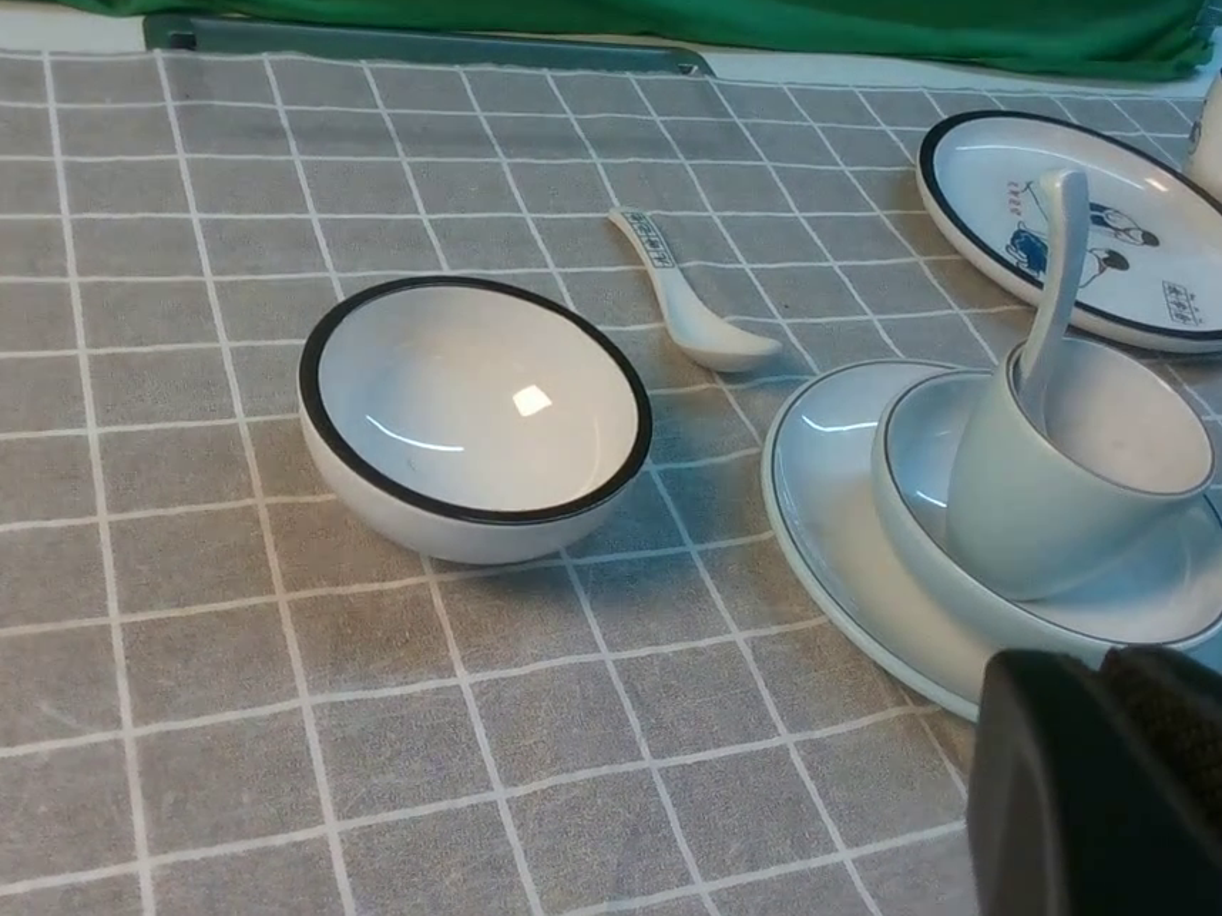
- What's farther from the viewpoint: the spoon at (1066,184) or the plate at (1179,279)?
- The farther one is the plate.
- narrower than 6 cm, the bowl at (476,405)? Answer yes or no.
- no
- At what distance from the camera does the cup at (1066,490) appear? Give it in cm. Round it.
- The depth is 41 cm.
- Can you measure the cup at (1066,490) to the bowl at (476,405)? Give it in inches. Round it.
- 8 in
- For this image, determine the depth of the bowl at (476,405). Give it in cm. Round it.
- Roughly 44 cm from the viewpoint.
